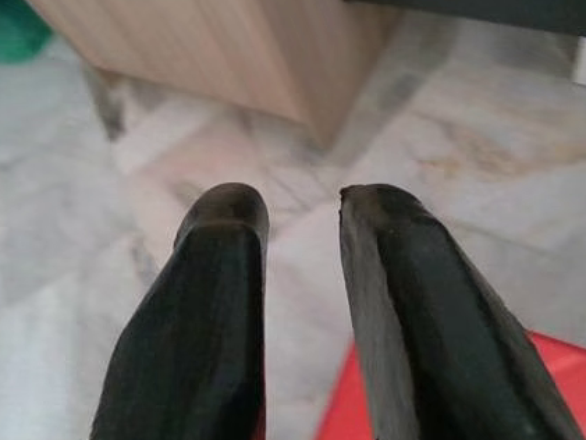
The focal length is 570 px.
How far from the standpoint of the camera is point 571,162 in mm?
891

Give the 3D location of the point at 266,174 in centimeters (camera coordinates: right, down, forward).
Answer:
(-4.9, -8.4, 105.0)

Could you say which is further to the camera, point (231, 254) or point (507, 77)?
point (507, 77)

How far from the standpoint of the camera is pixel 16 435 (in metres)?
0.993

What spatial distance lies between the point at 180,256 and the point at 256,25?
0.747 meters

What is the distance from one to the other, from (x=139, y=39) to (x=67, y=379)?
0.616 meters

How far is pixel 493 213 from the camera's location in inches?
35.22

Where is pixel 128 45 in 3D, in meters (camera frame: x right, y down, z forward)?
(-0.303, -0.322, 1.021)

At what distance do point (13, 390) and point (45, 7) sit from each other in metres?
0.715

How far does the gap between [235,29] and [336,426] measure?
582 millimetres

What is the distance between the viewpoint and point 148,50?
1.000 metres

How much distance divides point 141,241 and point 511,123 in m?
0.704

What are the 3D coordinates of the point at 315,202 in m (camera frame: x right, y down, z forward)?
(0.040, -0.031, 0.996)

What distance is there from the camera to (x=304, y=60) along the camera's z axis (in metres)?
0.854

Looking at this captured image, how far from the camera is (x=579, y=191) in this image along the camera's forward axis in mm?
871

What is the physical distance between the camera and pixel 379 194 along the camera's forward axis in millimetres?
90

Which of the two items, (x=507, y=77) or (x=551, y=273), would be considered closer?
(x=551, y=273)

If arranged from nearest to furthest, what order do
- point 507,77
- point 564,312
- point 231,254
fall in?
point 231,254, point 564,312, point 507,77

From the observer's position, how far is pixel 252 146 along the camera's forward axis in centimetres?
108.8

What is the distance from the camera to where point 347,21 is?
923 mm

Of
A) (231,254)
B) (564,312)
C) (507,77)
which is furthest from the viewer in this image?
(507,77)

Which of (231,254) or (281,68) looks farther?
(281,68)

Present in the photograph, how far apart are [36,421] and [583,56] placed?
3.611 feet
